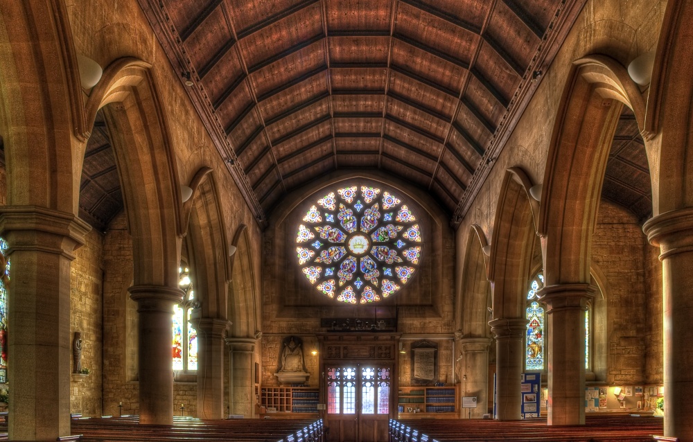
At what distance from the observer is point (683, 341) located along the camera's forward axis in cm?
751

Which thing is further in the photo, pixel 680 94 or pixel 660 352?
pixel 660 352

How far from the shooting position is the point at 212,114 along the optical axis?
14922 mm

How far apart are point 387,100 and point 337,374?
7939 millimetres

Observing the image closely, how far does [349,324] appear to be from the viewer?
22.5 metres

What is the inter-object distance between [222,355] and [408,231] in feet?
26.9

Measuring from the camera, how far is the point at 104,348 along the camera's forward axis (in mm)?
20984

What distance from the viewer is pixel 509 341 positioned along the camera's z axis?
15.9 m

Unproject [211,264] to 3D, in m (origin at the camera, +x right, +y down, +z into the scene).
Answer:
(-2.84, 0.92, 16.55)

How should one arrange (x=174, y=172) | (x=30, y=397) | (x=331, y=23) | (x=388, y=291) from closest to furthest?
(x=30, y=397)
(x=174, y=172)
(x=331, y=23)
(x=388, y=291)

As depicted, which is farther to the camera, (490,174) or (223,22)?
(490,174)

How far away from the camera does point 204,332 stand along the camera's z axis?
55.2 feet

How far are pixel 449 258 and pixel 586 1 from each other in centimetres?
1307

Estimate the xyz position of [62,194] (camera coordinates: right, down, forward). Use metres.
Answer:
(-2.85, -0.27, 7.92)

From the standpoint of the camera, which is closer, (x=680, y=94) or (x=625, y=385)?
(x=680, y=94)

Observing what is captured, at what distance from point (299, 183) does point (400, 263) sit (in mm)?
3824

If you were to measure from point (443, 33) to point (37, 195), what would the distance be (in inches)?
361

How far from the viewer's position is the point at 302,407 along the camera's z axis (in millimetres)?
22031

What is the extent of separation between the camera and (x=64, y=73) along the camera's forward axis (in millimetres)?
7875

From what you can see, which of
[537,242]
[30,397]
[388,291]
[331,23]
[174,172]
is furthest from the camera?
[388,291]

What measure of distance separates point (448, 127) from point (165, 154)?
27.4 ft

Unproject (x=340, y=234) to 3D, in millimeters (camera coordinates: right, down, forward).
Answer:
(-177, 406, 23688)

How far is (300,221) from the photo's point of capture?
77.5 ft
